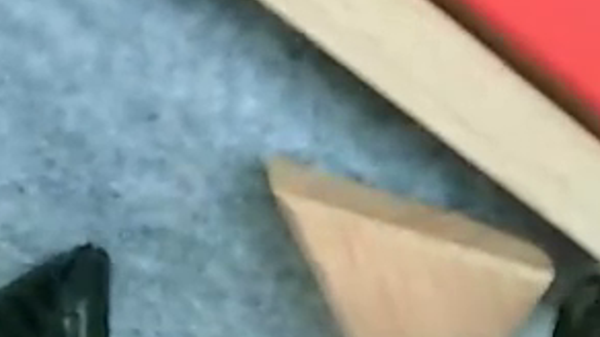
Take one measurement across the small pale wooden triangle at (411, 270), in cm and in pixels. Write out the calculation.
Physical size ≈ 2.1 cm
Edge pixels: (333, 312), (491, 228)
Size in the image = √((491 − 333)² + (312 − 228)²) = 179 px
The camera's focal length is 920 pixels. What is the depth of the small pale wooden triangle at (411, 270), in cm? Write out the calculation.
Depth = focal length × physical size ÷ size in the image = 920 × 2.1 ÷ 179 = 10.8 cm
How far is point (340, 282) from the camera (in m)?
0.106
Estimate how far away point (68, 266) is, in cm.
11.1
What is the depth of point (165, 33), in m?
0.099
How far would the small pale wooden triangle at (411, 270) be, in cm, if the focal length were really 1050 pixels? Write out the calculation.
Depth = focal length × physical size ÷ size in the image = 1050 × 2.1 ÷ 179 = 12.3 cm
